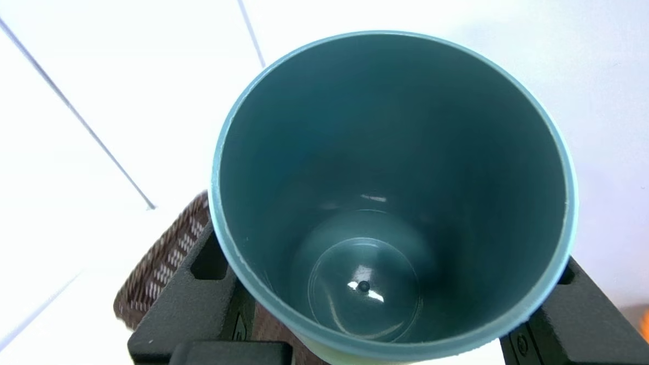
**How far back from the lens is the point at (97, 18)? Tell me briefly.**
40.4 cm or so.

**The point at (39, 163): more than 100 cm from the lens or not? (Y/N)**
N

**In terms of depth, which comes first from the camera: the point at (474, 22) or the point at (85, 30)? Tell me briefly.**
Going with the point at (474, 22).

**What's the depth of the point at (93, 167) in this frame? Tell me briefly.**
59.4 cm, roughly.

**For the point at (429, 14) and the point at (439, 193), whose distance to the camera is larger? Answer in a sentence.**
I think the point at (429, 14).

